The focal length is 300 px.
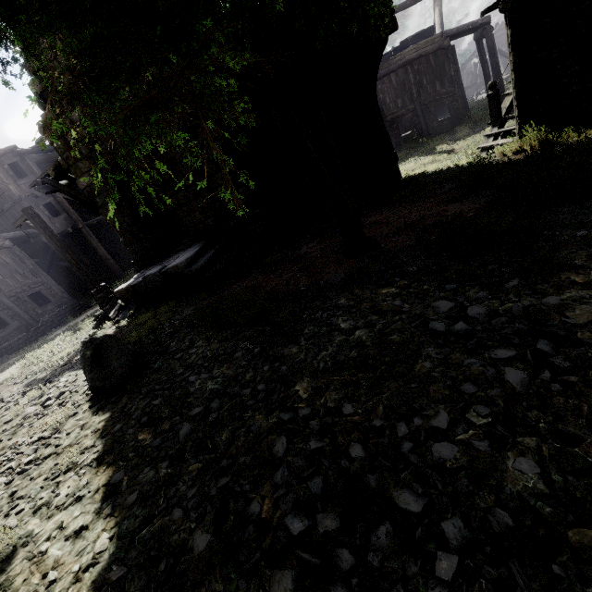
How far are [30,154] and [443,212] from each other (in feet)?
89.9

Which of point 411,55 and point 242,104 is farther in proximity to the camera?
point 411,55

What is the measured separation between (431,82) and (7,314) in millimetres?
29218

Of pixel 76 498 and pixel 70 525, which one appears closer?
pixel 70 525

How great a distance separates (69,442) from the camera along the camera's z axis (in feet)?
14.1

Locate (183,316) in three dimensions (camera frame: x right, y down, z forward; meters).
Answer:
(-2.92, 0.54, 7.69)

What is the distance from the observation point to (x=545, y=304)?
10.3 feet

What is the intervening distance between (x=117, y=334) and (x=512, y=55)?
45.0 feet

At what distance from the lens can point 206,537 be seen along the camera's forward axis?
2.30 metres

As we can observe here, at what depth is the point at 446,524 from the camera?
1794 mm

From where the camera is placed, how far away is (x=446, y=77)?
61.7 feet

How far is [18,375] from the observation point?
9.50 metres

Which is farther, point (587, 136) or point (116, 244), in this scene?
point (116, 244)

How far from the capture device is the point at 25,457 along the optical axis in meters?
4.39

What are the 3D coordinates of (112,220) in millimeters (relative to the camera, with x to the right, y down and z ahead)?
(-7405, -3040, 11938)

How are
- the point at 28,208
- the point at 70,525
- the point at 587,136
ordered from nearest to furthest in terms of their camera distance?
1. the point at 70,525
2. the point at 587,136
3. the point at 28,208

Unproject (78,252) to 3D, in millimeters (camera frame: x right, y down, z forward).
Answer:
(-17076, -3372, 23203)

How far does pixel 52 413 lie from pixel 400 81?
24.7 meters

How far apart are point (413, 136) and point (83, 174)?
20302mm

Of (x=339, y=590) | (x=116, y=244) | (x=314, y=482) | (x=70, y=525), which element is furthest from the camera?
(x=116, y=244)

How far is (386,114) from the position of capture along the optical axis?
2091cm

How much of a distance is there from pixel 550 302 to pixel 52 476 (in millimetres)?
6191

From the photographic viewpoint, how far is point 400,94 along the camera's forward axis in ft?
66.1
